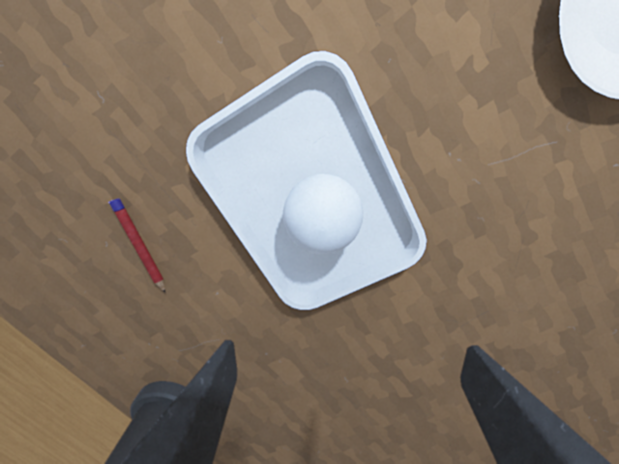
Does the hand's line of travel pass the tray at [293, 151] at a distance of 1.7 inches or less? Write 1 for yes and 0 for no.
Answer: 0
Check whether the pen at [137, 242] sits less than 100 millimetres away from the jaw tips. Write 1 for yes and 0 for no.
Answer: 0
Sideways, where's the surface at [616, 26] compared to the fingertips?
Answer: right by 20.5 centimetres
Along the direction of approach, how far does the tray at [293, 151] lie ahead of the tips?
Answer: 18.4 centimetres
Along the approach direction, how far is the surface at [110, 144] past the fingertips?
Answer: 18.9 centimetres
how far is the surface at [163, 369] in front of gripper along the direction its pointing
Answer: 19.0 centimetres
